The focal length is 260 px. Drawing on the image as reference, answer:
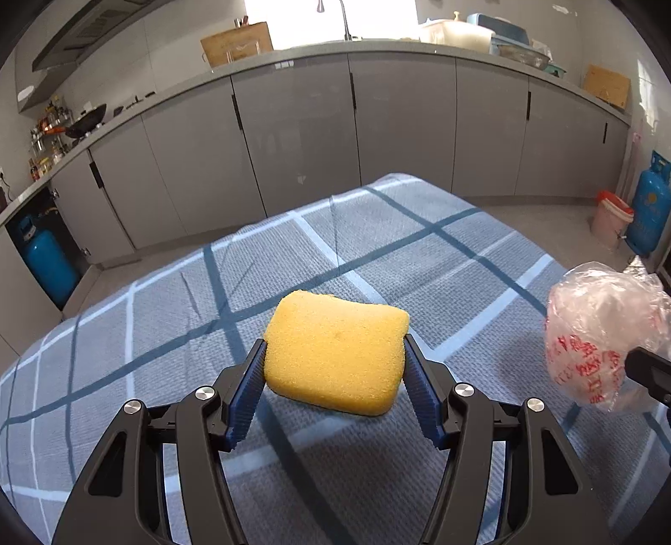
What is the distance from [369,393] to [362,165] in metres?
1.027

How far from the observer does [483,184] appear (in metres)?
1.069

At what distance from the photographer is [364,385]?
0.101 metres

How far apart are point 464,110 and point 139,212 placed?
1.559 metres

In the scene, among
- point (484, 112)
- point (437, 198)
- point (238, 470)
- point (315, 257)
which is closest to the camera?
point (238, 470)

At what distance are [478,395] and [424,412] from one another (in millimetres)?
20

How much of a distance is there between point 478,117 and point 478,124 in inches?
1.25

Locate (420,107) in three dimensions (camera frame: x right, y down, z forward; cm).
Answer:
(33.0, -63.9, 83.2)

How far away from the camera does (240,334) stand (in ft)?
0.587

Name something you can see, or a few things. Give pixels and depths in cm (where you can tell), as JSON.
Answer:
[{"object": "blue gas cylinder", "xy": [48, 260]}, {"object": "blue checked tablecloth", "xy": [377, 251], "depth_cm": 23.6}, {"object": "yellow sponge", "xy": [336, 351], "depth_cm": 11.1}]

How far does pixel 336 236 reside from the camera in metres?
0.257

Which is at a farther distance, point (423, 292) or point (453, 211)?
point (453, 211)

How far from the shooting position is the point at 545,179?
3.374 feet

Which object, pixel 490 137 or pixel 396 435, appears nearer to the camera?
pixel 396 435

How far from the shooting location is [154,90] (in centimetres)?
100.8

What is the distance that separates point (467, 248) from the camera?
0.225m

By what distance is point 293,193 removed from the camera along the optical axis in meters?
1.062

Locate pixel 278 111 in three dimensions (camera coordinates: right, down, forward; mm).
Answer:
(-208, -594, 821)
